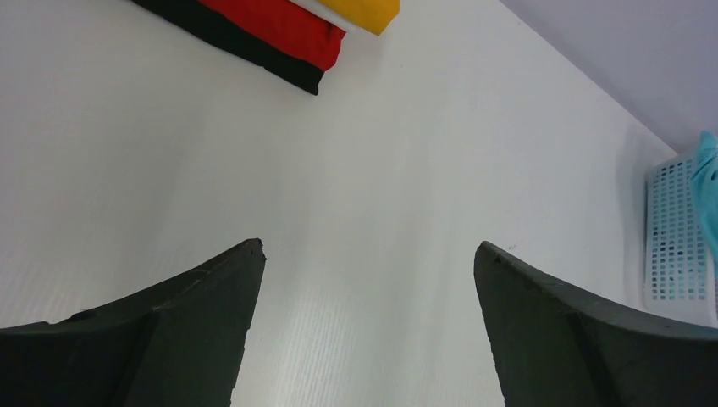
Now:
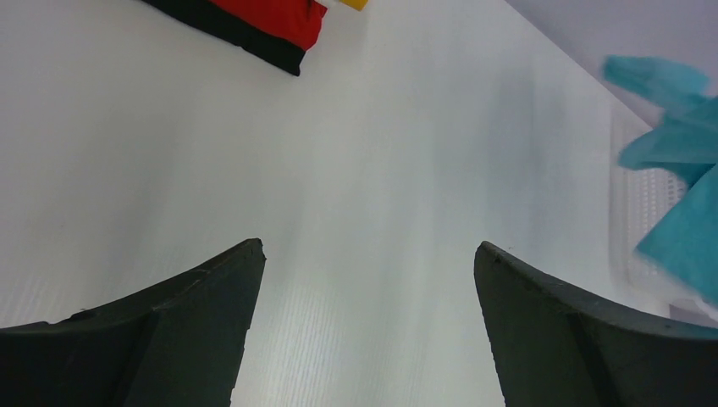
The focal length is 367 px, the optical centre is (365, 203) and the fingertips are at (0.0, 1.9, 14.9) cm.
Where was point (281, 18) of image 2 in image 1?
[301, 40]
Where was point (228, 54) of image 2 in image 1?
[248, 73]
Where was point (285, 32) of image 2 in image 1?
[305, 54]
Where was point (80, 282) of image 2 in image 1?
[86, 283]
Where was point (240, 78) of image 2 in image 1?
[260, 96]
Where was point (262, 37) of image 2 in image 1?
[282, 58]
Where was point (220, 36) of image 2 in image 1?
[240, 55]
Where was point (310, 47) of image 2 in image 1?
[329, 68]
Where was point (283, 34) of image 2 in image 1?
[303, 55]
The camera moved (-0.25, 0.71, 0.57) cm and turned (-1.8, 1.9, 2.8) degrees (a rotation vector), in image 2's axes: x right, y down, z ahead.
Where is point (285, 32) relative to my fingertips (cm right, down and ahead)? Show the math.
In image 1: (305, 54)
Lens distortion: small, but the shift is too small to rely on once the turn is undone
Depth ≈ 32.2 cm
Right of the camera = (x − centre x) × depth ÷ focal length = (285 − 365) × 32.2 ÷ 367 = -7.0 cm
Down from the camera = (y − centre y) × depth ÷ focal length = (32 − 203) × 32.2 ÷ 367 = -15.0 cm
Offset = (right, down, depth) − fingertips = (-7.0, -15.0, 32.2) − (0.0, 1.9, 14.9) = (-7.0, -16.9, 17.3) cm
Is that point where the fingertips would close? no
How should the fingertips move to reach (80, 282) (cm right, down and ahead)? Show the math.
In image 1: (86, 283)
Lens distortion: small
Corrected for the turn = (86, 283) rotated by (1.8, -1.9, -2.8) degrees = (72, 287)
Shift in x = 72 − 80 = -8 px, too small to triangulate
Depth ≈ 24.6 cm
Right of the camera ≈ -19.4 cm
Down from the camera ≈ 5.4 cm
Offset = (right, down, depth) − fingertips = (-19.4, 5.4, 24.6) − (0.0, 1.9, 14.9) = (-19.4, 3.5, 9.7) cm
Is that point where the fingertips would close? no
